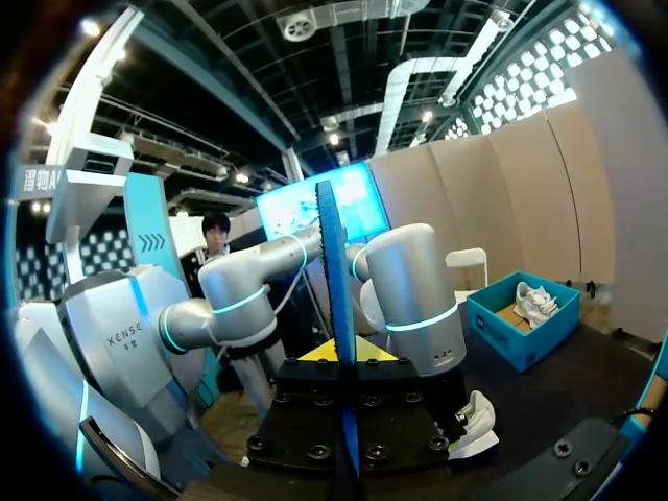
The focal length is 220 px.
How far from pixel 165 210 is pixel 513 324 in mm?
3185

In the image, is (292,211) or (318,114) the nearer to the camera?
(292,211)

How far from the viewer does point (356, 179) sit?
1.850 metres

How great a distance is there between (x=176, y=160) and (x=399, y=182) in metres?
4.212

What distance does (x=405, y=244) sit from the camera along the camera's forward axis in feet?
0.775

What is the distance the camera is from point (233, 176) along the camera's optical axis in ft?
16.013

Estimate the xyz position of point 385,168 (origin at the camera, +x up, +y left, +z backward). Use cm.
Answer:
(85.8, -35.7, -200.2)

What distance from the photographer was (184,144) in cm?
307.5

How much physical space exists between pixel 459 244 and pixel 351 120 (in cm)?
455.9

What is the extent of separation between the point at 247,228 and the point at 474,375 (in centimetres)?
260.3

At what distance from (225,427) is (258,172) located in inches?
225.84

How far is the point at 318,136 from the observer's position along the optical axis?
506.2cm

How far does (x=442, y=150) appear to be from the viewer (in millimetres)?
1899

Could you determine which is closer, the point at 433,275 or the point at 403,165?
the point at 433,275

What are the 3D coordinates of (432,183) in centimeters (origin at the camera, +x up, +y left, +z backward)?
(72.5, -82.3, -197.3)

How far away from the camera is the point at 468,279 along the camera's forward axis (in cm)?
209.4

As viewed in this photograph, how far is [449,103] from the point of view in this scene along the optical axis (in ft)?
13.739

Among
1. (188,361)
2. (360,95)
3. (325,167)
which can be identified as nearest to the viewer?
(188,361)

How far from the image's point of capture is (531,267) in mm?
1924

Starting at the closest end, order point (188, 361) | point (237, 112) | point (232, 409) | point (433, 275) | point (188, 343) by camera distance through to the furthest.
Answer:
point (433, 275), point (188, 343), point (188, 361), point (232, 409), point (237, 112)

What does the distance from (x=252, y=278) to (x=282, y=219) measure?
1553mm

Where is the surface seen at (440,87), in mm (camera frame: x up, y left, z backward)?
(4144, -2247, -3832)

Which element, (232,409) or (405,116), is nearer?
(232,409)
